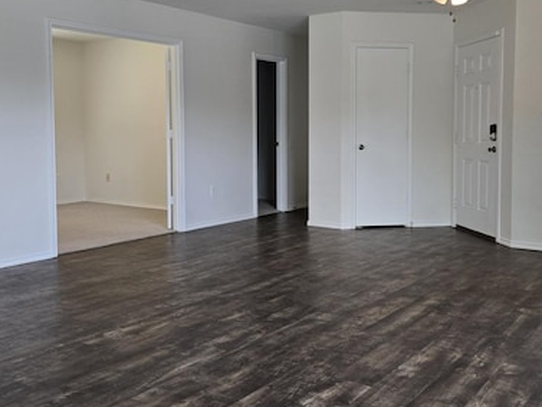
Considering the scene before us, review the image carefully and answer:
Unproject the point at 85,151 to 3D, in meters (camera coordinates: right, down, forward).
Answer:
(-2.89, -0.83, 8.76)

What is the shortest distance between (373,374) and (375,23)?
4.46 meters

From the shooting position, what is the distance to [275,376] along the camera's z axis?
2646 mm

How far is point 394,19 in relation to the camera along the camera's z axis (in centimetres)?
603

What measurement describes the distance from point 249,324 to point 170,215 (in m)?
3.28

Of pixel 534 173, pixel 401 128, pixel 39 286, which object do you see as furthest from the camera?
pixel 401 128

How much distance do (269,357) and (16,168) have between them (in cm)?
307

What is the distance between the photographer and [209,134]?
649cm

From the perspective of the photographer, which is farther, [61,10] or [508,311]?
[61,10]

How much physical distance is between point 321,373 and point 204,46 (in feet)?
15.0

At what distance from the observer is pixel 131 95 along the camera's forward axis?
319 inches

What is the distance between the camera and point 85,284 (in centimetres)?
424

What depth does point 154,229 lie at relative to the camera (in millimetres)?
6455

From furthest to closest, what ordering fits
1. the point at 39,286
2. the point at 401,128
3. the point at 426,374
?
the point at 401,128, the point at 39,286, the point at 426,374

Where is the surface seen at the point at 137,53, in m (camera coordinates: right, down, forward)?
(-1.93, -2.17, 7.93)

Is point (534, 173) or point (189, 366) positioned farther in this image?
point (534, 173)

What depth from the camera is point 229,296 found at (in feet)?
12.7

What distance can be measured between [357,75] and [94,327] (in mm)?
4062

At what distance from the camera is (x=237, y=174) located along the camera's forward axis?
6955 mm

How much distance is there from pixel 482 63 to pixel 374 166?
160cm

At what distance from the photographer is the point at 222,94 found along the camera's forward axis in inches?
260

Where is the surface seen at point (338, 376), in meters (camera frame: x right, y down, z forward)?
(0.31, 0.79, 2.63)

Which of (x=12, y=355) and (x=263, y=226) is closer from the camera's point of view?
(x=12, y=355)
